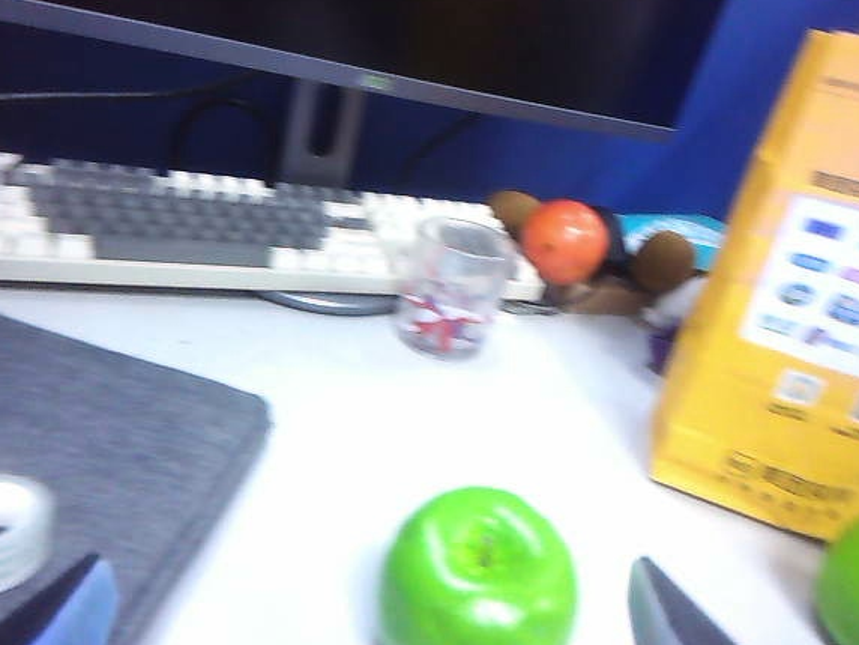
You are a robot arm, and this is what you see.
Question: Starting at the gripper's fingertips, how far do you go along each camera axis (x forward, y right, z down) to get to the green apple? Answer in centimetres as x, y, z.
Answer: 15.2, 2.6, 6.3

